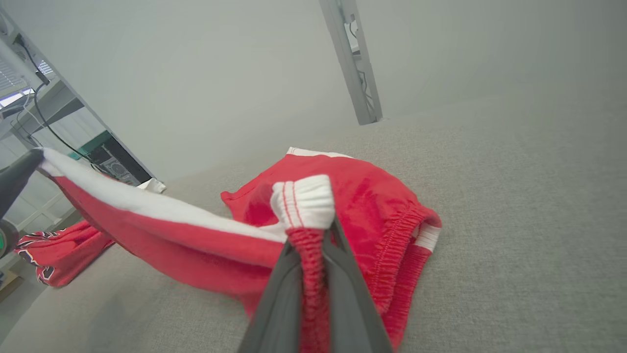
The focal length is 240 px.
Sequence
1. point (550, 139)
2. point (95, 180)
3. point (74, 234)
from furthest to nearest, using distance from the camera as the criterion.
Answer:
1. point (74, 234)
2. point (550, 139)
3. point (95, 180)

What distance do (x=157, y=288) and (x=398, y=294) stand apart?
266 mm

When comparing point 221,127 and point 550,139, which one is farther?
point 221,127

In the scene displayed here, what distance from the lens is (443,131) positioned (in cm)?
28.8

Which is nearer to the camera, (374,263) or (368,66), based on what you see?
(374,263)

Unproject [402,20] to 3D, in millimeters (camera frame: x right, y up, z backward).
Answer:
(194, 379, -508)

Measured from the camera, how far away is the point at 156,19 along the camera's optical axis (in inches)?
24.56

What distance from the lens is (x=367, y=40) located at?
55.1 cm

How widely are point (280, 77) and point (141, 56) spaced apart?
1.448 feet

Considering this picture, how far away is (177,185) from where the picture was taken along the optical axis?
0.543 metres

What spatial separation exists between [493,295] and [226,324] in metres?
0.198

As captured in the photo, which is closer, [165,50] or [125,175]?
[165,50]

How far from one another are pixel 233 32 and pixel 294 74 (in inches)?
7.24

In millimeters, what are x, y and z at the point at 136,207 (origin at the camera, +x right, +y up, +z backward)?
(-108, -7, -146)

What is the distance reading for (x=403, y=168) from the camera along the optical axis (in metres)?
0.259

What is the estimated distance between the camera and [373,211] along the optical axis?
19.1cm

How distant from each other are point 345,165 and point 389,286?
0.142 m

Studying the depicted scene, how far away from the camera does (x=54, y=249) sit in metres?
0.390

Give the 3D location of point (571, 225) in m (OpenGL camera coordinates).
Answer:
(0.171, -0.019, -0.151)

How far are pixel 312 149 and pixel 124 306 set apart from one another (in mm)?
322

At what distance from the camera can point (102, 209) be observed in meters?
0.163

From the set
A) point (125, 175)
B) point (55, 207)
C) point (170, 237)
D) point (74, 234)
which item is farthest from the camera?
point (55, 207)

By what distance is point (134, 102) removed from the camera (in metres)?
0.821
